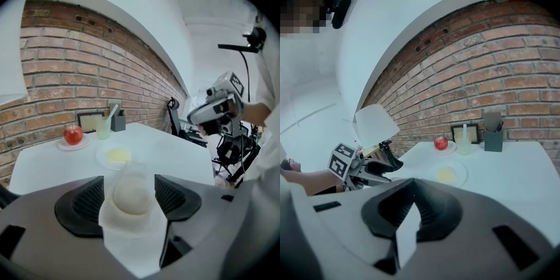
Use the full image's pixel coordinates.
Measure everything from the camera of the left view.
The camera sees the pale cup at (102, 127) at a depth of 13 inches.
For the red apple at (73, 134) versus the dark holder at (118, 121), closer to the camera is the red apple.
Measured from the camera, the spot at pixel (118, 117) sits behind the spot at pixel (146, 167) by 8 inches.
Between the spot at pixel (129, 104) and the spot at pixel (88, 123), the one more in the foreground is the spot at pixel (88, 123).
In the depth comparison of the spot at pixel (86, 155) and the spot at pixel (154, 105), the closer one is the spot at pixel (86, 155).
A straight line from the red apple at (73, 134) to the dark holder at (118, 121) would be 9 inches long.
Looking through the camera, the spot at pixel (92, 163) is about 8 inches away.
